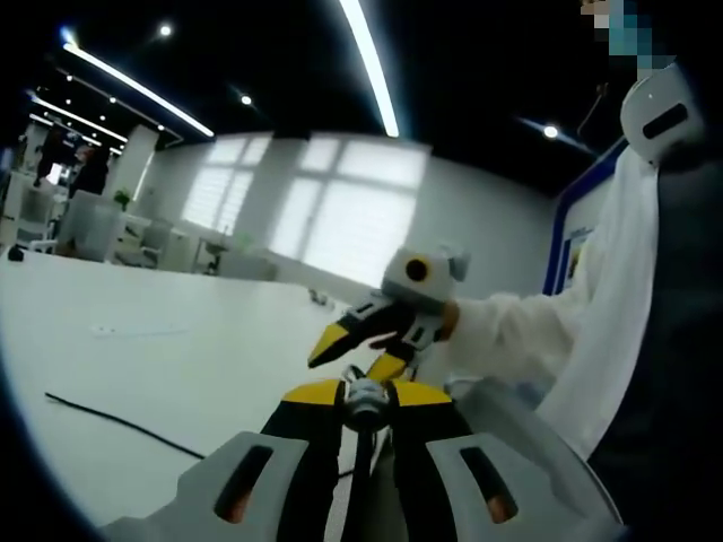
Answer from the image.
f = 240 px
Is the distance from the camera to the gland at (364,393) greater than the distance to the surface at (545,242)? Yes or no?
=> No
